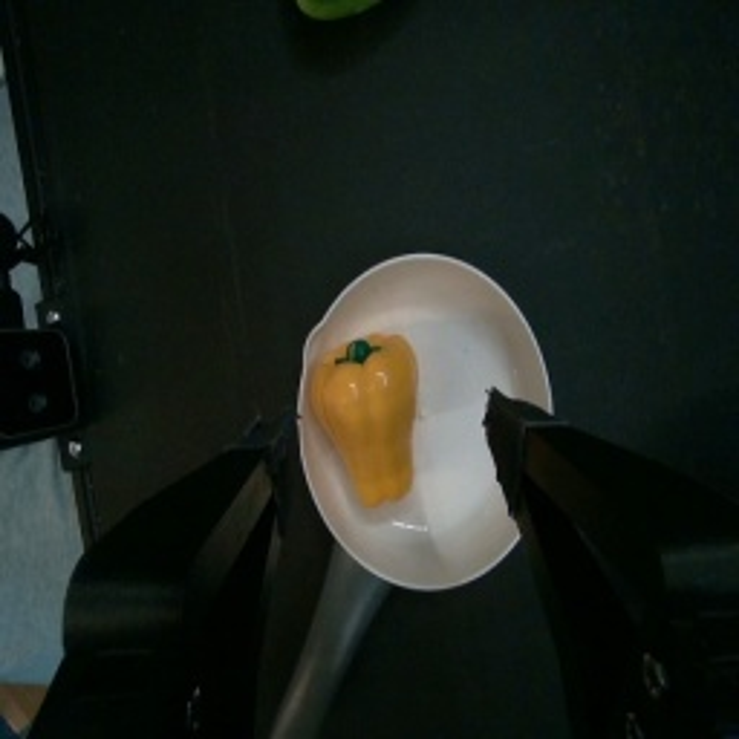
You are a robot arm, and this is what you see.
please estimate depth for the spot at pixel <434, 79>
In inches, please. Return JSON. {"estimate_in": 9.8}
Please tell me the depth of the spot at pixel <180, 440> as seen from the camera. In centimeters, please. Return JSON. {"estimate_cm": 26.2}
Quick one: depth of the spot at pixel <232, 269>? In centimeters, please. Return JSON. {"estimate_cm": 26.0}
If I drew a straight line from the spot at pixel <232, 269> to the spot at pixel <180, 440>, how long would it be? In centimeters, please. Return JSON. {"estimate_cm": 8.0}
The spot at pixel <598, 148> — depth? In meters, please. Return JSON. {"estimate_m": 0.237}
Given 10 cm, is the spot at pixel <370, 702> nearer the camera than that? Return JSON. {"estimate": false}
